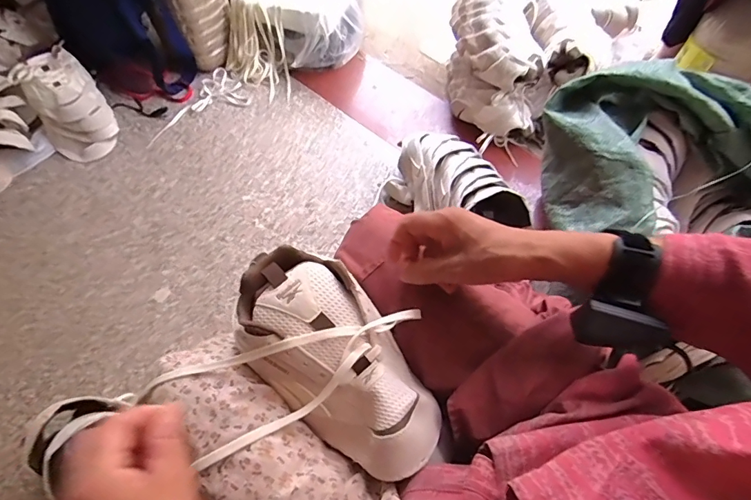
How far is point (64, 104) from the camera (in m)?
1.039
